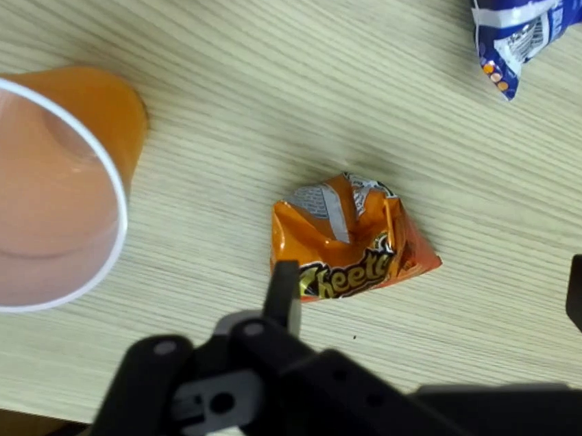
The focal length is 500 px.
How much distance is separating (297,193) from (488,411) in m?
0.203

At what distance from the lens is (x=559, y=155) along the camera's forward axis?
1.009ft

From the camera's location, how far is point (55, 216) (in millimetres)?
238

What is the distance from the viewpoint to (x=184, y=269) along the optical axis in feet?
1.101

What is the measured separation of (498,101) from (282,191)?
14.1cm

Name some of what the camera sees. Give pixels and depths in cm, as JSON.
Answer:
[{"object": "snack bag", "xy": [362, 241], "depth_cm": 25.6}]

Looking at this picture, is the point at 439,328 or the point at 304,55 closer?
the point at 304,55

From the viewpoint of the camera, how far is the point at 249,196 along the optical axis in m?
0.315

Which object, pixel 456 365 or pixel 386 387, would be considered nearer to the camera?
pixel 386 387

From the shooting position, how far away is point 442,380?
0.381 metres

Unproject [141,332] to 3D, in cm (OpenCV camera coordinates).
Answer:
(-10.2, 7.9, 35.5)

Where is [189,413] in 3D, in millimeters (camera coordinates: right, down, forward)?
(-22, 42, 111)

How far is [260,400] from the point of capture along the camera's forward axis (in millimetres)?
116

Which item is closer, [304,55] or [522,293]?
[304,55]

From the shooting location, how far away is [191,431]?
0.113m

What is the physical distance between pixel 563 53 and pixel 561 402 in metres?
0.256

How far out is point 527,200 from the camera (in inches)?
12.63

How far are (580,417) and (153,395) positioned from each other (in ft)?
0.256
